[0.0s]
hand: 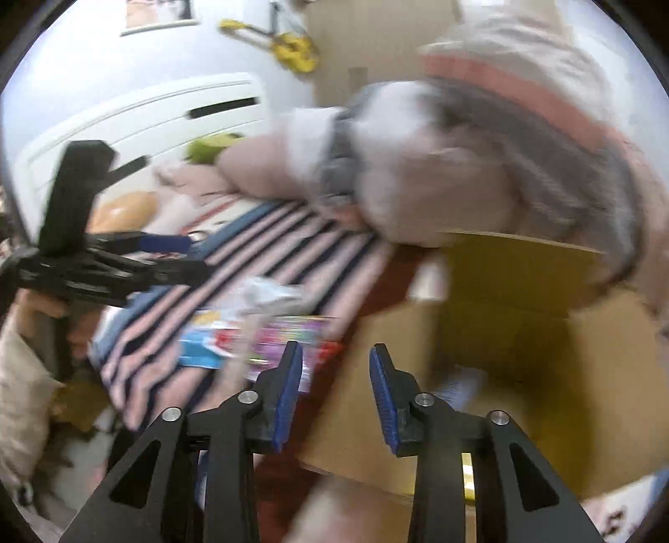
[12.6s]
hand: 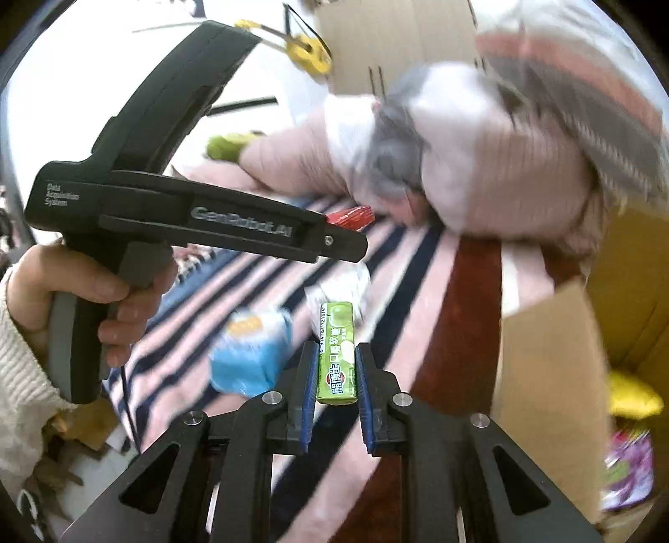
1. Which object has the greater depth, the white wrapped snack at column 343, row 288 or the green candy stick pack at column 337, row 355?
The white wrapped snack.
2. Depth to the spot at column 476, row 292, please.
27.9 cm.
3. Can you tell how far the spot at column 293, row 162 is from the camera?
62.5 cm.
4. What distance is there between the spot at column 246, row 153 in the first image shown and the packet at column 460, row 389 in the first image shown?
84.0 cm.
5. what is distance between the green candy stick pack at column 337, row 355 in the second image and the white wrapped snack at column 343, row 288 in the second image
14.7 cm.
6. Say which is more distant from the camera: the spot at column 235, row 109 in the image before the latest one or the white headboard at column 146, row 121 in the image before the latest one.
The spot at column 235, row 109 in the image before the latest one.
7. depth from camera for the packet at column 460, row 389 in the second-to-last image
21.6 cm.
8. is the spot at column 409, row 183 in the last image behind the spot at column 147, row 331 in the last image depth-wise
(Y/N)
Y.
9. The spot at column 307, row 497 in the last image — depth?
14.4 cm.
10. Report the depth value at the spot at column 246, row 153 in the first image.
72.8 cm.
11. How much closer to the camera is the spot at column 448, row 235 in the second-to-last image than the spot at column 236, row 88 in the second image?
81.2 cm.
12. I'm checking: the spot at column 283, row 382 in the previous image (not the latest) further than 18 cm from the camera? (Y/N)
N.
